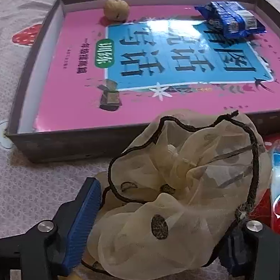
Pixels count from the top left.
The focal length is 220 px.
From where the picture was taken, the pink book seen at (83, 47) is about 8.7 in away.
The camera sees the shallow dark box seen at (69, 146) at a depth of 5.6 in.
Looking through the camera, point (137, 262) is about 2.9 in away.
The actual distance between point (272, 106) and the shallow dark box seen at (69, 146) is close to 6.9 in.
The walnut seen at (116, 8) lies at roughly 9.0 in from the camera.
Point (36, 58) sits 7.3 in from the camera.
Seen from the camera, point (272, 106) lies at a depth of 6.9 in.
Point (170, 57) appears at a camera distance of 8.2 in.
